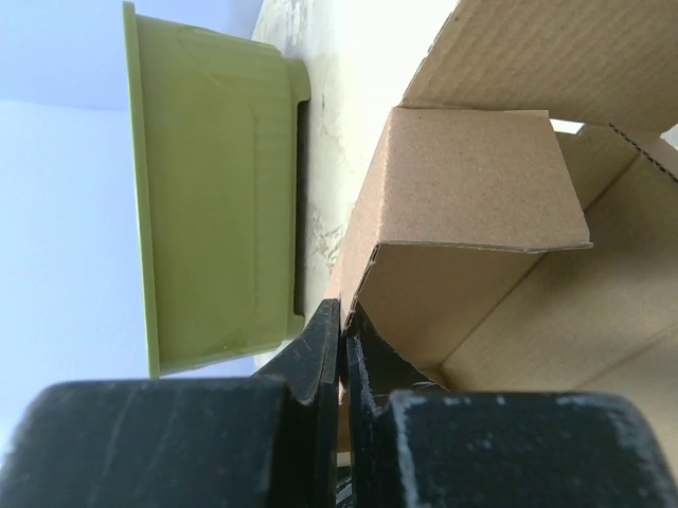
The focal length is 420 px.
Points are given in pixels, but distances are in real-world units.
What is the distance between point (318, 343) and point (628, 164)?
12.6 cm

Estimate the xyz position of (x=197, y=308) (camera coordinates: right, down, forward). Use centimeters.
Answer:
(-14.7, 4.7, 40.7)

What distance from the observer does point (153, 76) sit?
1.126 feet

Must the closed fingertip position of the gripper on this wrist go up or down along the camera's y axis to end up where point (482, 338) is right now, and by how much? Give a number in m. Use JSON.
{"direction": "down", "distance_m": 0.022}

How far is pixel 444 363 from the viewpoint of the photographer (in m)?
0.242

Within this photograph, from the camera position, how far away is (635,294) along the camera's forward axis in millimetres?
150

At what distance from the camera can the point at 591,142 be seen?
133 mm

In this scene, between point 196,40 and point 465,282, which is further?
point 196,40

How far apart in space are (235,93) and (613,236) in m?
0.337

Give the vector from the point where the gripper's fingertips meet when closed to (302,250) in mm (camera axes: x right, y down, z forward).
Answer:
(-50, -30, 328)

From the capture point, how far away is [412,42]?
26.8cm

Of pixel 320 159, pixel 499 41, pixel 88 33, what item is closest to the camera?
pixel 499 41

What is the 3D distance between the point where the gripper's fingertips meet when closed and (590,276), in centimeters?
9.9

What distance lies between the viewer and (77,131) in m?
0.728

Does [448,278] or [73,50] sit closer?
[448,278]

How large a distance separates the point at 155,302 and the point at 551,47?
0.375 meters

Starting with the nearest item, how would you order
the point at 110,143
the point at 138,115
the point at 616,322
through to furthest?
the point at 616,322 < the point at 138,115 < the point at 110,143

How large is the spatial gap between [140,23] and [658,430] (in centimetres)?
43.3

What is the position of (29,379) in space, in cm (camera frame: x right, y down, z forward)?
(-49.0, 18.3, 63.3)

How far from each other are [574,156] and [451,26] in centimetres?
7.1

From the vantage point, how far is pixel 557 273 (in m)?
0.176

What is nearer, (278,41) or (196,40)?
(196,40)

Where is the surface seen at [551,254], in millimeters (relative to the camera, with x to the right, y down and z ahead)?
(87, -3, 178)

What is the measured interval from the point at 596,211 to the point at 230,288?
34.2cm

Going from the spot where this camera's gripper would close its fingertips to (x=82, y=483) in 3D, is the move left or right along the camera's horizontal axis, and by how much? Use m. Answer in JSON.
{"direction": "left", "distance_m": 0.018}

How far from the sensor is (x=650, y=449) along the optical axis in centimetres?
3.1

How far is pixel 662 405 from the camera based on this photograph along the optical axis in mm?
146
